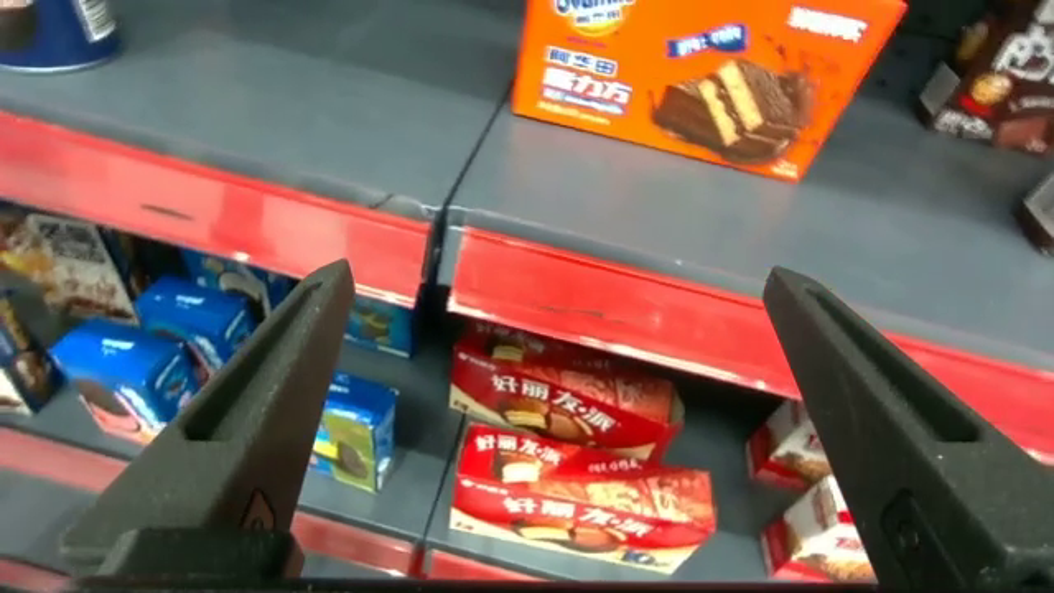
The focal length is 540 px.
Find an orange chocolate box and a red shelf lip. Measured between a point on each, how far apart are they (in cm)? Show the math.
Orange chocolate box: pixel (544, 386), depth ≈ 51.0 cm
Red shelf lip: pixel (83, 175), depth ≈ 23.0 cm
Gap in the image plane ≈ 25.1 cm
Depth gap = 51.0 - 23.0 = 28.0 cm
Total distance = √(gap in the image plane² + depth gap²) = √(25.1² + 28.0²) = 37.6 cm
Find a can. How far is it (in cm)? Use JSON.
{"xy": [60, 38], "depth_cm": 24.4}
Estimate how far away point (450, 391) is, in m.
0.562
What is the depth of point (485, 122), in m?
0.276
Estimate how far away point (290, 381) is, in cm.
8.7
